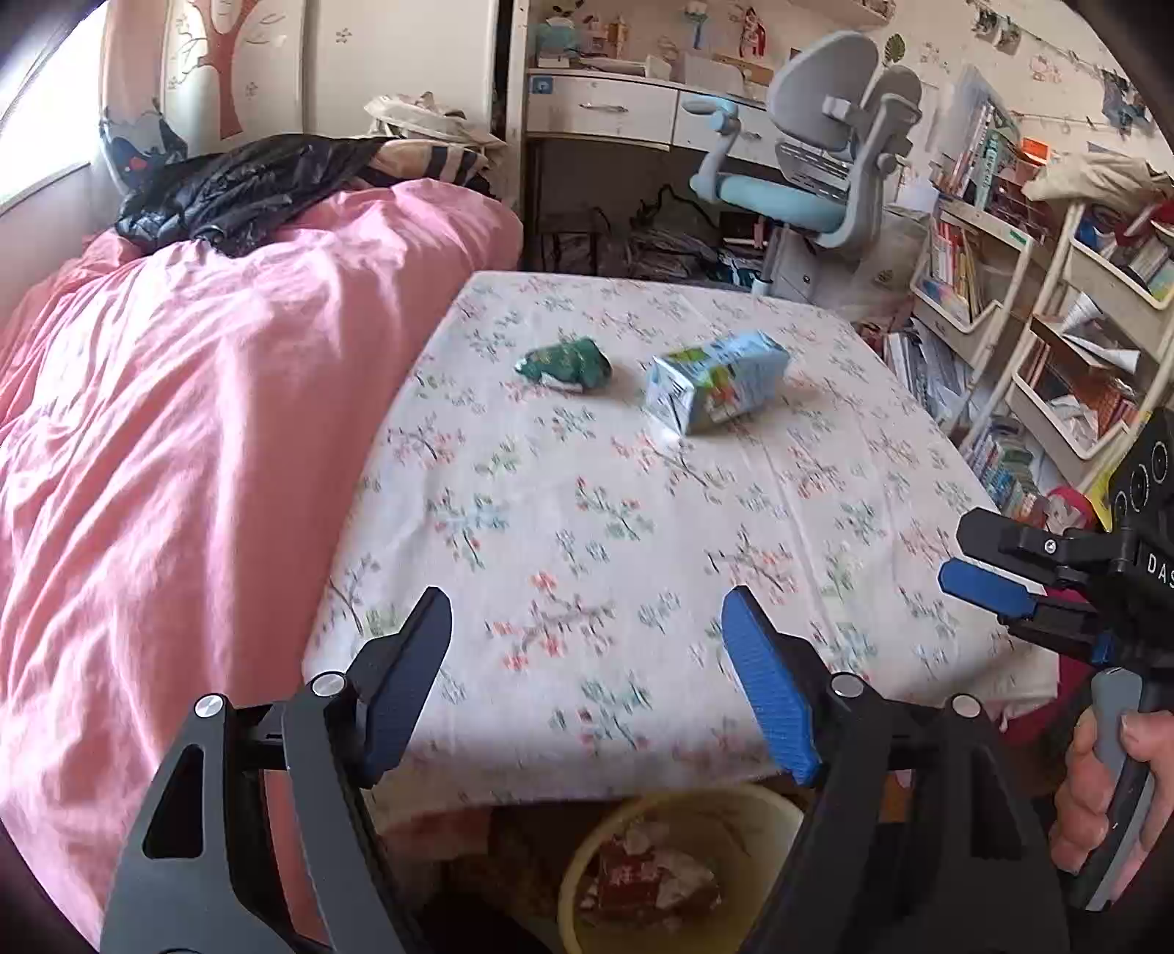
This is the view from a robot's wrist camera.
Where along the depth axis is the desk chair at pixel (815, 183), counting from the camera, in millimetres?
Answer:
Looks like 708 millimetres.
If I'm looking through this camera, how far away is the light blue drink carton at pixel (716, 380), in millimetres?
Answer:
I'd say 302 millimetres.
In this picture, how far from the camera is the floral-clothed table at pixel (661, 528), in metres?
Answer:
Somewhere near 0.249 metres.
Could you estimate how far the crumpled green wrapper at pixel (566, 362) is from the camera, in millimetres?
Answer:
It's roughly 326 millimetres from the lens.
